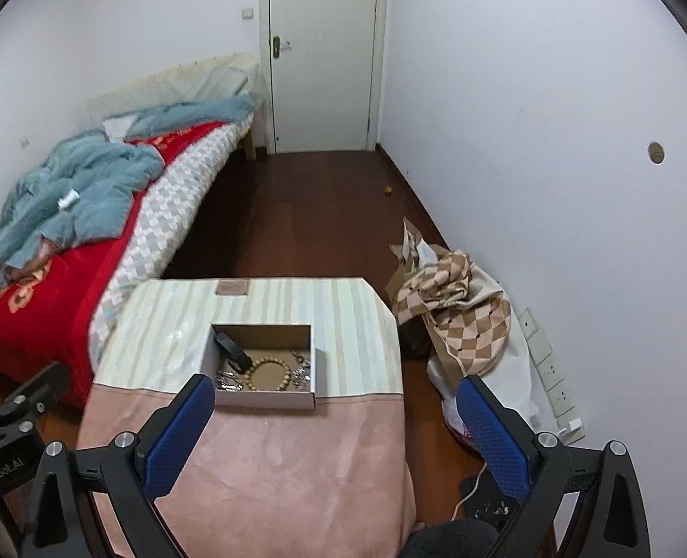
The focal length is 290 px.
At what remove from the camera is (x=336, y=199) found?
5.829 ft

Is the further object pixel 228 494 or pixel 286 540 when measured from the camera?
pixel 228 494

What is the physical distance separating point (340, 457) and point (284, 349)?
21.4 centimetres

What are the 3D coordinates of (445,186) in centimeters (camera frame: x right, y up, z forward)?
(49.6, 45.4, 131.3)

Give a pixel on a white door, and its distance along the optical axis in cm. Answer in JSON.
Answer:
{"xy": [322, 62], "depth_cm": 179.2}

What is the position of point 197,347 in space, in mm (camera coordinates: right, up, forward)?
(-276, -128, 493)

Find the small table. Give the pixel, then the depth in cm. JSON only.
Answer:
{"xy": [266, 469], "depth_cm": 35.3}

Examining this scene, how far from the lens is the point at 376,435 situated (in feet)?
1.327

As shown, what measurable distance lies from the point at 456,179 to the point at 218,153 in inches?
44.07

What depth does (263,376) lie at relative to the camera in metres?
0.464

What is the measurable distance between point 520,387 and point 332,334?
23.49 inches

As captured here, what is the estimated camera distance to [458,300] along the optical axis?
0.868m

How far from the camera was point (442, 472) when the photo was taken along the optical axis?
0.709 meters

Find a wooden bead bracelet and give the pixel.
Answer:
(268, 374)

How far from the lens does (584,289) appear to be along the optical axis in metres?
0.552

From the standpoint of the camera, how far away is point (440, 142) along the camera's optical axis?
1.288 metres

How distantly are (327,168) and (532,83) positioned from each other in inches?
66.35

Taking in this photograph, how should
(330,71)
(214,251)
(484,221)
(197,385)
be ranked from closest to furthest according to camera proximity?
1. (197,385)
2. (484,221)
3. (214,251)
4. (330,71)

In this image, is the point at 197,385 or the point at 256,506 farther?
the point at 256,506

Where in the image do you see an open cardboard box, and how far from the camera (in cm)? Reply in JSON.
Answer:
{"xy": [263, 400], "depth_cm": 39.6}

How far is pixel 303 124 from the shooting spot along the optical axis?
7.143 feet
